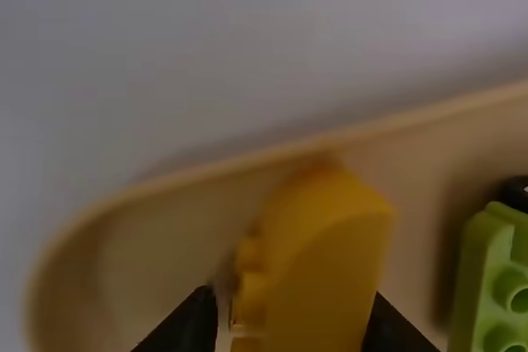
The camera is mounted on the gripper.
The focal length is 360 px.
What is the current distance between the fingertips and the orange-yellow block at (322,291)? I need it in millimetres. approximately 29 mm
